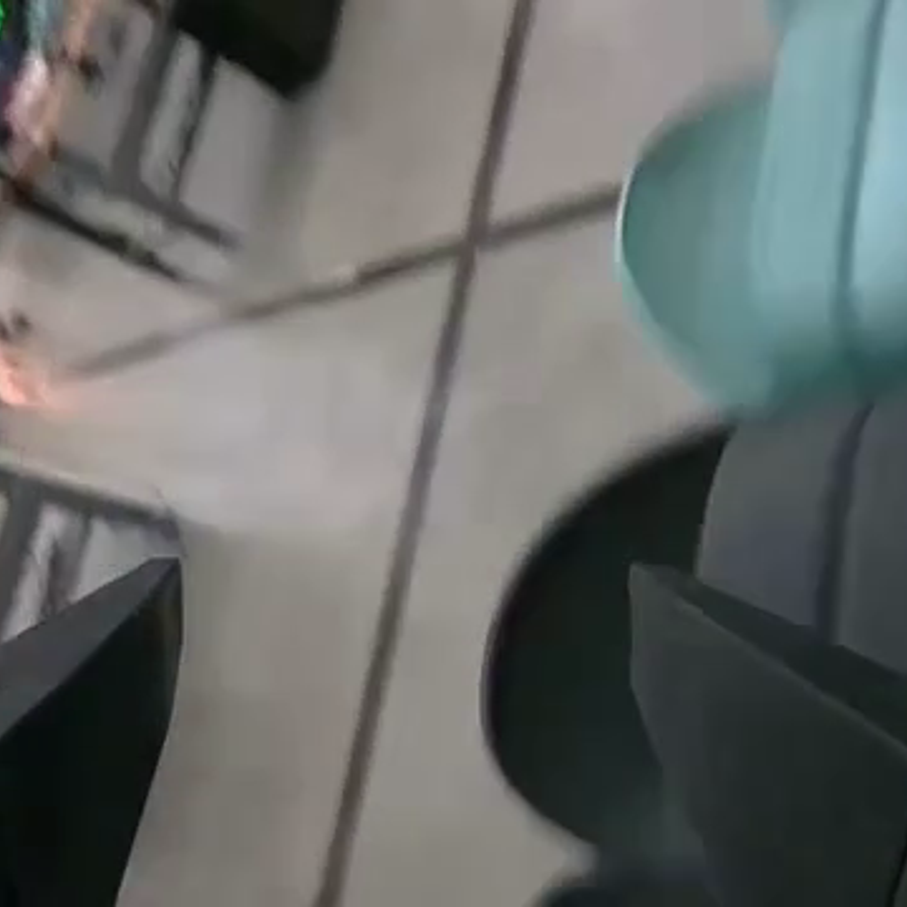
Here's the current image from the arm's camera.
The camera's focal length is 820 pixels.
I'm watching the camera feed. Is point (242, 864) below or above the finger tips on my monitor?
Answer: In the photo, point (242, 864) is below the finger tips.
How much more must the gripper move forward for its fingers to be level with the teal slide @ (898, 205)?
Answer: About 5.9cm along the axis.
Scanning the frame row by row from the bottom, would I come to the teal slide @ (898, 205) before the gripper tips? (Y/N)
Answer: N.
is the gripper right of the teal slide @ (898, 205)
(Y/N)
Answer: N
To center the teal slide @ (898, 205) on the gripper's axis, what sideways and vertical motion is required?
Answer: You'd move 9.1cm to the right and 4.9cm up.
